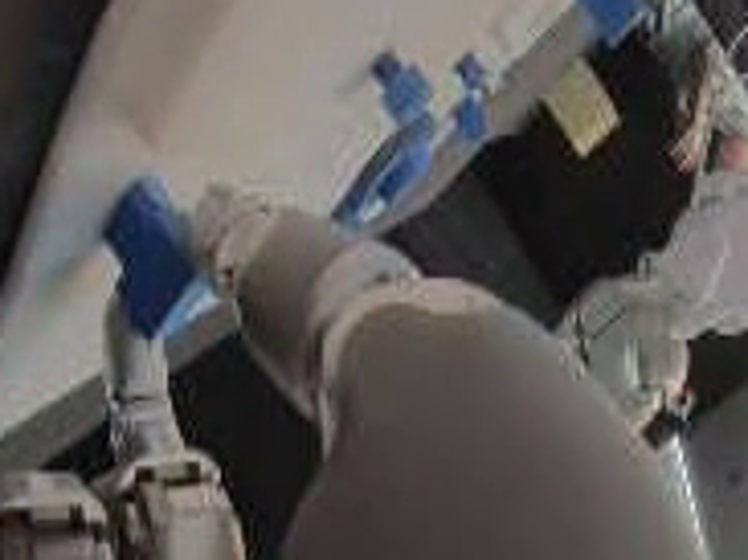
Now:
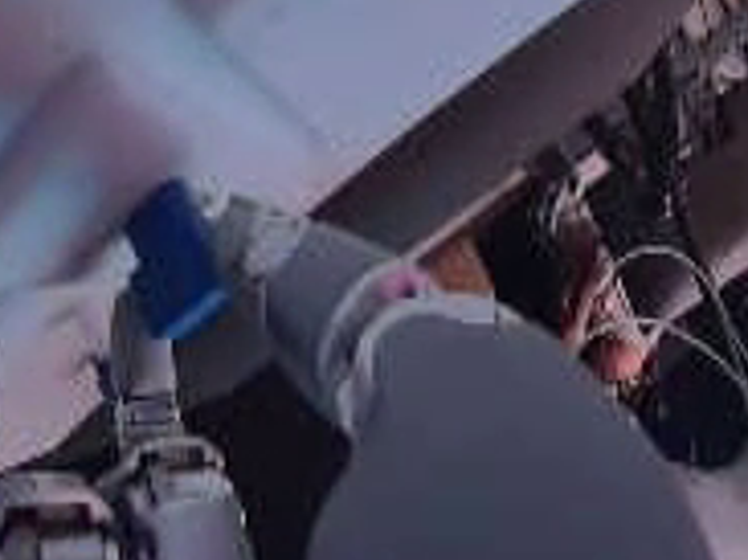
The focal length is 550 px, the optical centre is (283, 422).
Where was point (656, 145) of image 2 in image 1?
out of view
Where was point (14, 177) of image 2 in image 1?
out of view
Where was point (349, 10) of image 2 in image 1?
out of view
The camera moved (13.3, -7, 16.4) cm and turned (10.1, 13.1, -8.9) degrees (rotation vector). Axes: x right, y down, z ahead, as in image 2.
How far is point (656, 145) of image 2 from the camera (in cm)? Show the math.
In image 1: out of view, so can't triangulate
Estimated depth ≈ 54.7 cm
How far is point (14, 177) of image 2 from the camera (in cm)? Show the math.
In image 1: out of view, so can't triangulate
Estimated depth ≈ 9.2 cm
